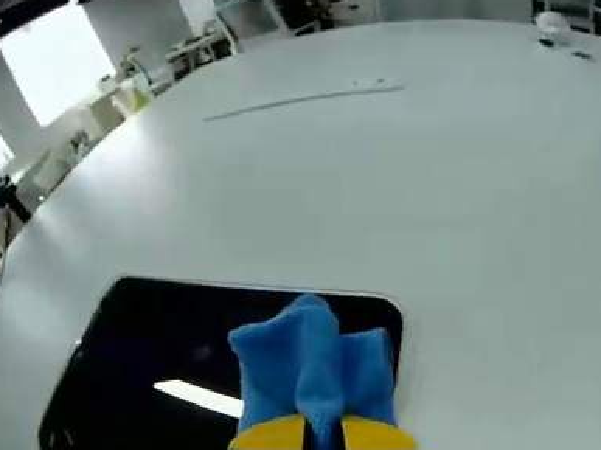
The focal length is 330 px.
how far away is the crumpled blue cleaning cloth seen at (312, 365) from the camera in this shot
Measure in m. Just the number.
0.110
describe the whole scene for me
A gripper with yellow fingertips holds a blue cloth over a glossy black panel with a light rim, on a large pale tabletop. A long thin dark line runs across the far part of the table, with a few small items near the far right edge. Behind it is a cluttered room with a bright window at the upper left.
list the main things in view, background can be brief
Gripper with yellow tips, blue cloth, black glossy panel, pale tabletop, cluttered room behind
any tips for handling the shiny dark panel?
Touch it lightly with something soft and avoid dragging hard parts over it, since the glossy surface could scratch.
distance camera the spot at (266, 204)
Measure in m. Just the number.
0.257
